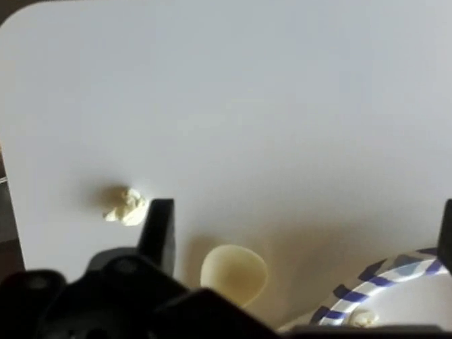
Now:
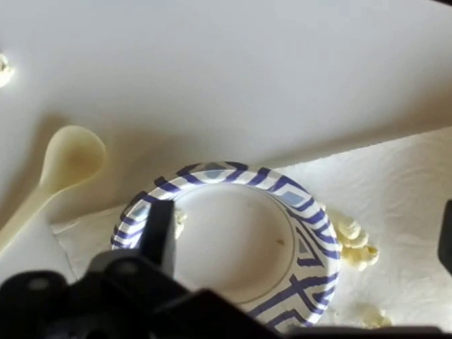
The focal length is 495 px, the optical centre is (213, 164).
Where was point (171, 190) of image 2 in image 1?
[358, 299]
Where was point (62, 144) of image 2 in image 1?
[217, 267]
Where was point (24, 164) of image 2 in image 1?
hidden
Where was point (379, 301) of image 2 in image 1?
out of view
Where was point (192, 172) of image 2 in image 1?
[379, 273]
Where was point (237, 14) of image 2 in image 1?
[382, 70]
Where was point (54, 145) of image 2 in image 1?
[209, 270]
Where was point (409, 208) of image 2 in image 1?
out of view
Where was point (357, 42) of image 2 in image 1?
out of view
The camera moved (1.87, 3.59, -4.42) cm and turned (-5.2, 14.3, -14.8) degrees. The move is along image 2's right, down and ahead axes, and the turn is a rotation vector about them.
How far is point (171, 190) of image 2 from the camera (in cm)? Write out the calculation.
In image 1: (358, 299)
Lens distortion: small
With the camera's turn undone = (358, 299) rotated by (5.2, -14.3, 14.8) degrees = (199, 264)
Parallax in y = 264 - 190 = 74 px
Pixels from centre = 264 - 164 = 100 px
Depth = (focal length * move down - pixels from centre * move ahead) / parallax = (495 * 3.59 - 100 * (-4.42)) / 74 = (1777.05 - (-442)) / 74 = 2219.05 / 74 = 30.0 cm
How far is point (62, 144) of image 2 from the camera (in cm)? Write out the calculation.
In image 1: (217, 267)
Lens distortion: small
With the camera's turn undone = (217, 267) rotated by (5.2, -14.3, 14.8) degrees = (72, 205)
Parallax in y = 205 - 144 = 61 px
Pixels from centre = 205 - 164 = 41 px
Depth = (focal length * move down - pixels from centre * move ahead) / parallax = (495 * 3.59 - 41 * (-4.42)) / 61 = (1777.05 - (-181.22)) / 61 = 1958.27 / 61 = 32.1 cm
